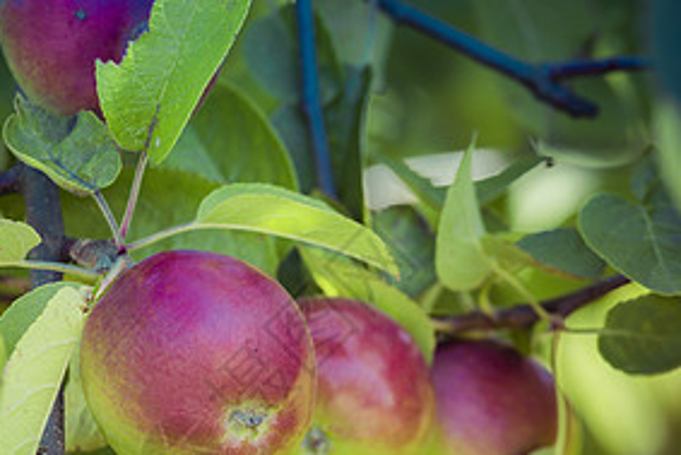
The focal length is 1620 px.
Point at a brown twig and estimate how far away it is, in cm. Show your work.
Pixel: (528, 311)
Endpoints: (439, 331), (626, 282)
Apparent size = sqrt((626 - 439)^2 + (331 - 282)^2) = 193 px
Real size ≈ 6.9 cm
Distance from the camera = focal length * real size / apparent size = 1620 * 6.9 / 193 = 57.9 cm
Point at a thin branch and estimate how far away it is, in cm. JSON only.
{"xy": [54, 424], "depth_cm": 45.8}
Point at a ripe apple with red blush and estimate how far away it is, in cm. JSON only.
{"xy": [198, 369], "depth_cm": 43.3}
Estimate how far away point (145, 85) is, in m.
0.451
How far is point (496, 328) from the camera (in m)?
0.582
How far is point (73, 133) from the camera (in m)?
0.457
